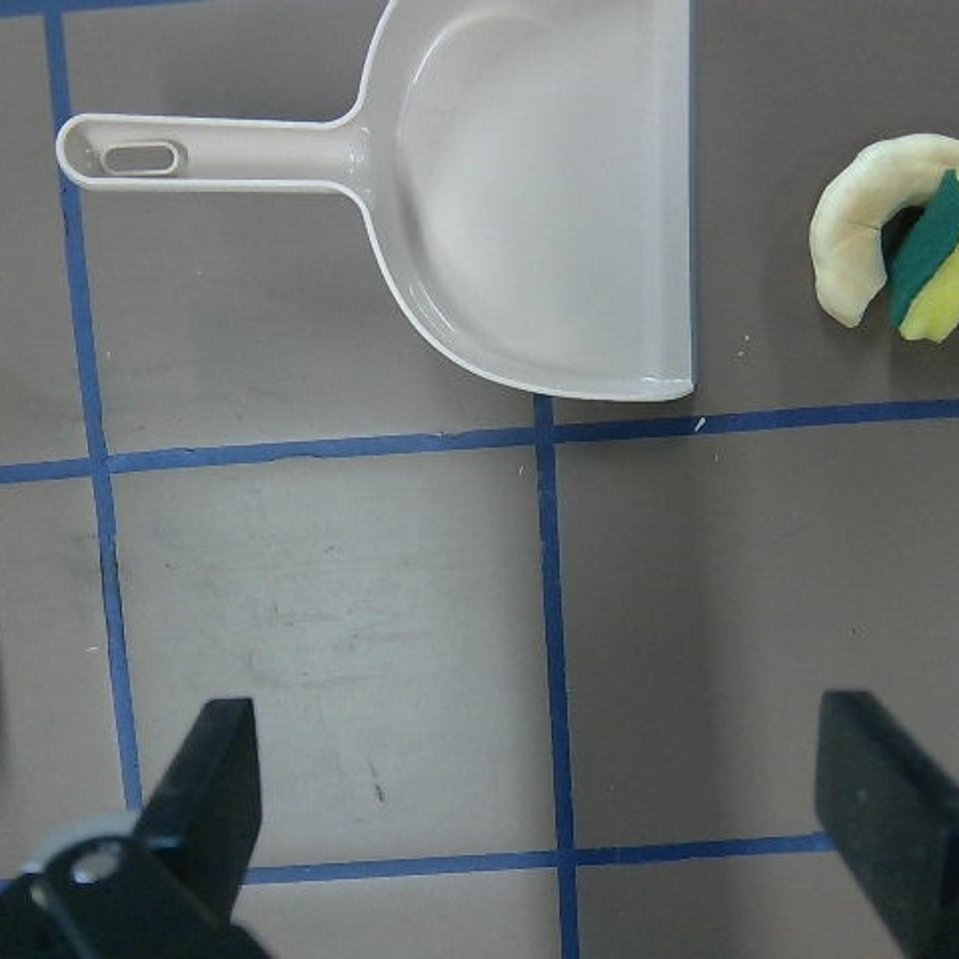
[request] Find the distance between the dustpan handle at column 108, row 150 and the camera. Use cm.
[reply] Looks like 39.7 cm.
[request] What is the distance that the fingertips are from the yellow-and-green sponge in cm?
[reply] My estimate: 36.5 cm.
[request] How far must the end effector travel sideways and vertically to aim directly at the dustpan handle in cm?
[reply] 17.1 cm to the left and 12.5 cm up.
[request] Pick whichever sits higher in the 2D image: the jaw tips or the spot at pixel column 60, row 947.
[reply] The jaw tips are higher in the 2D image.
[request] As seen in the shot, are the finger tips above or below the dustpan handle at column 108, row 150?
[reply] The finger tips appear below the dustpan handle at column 108, row 150 in the shot.
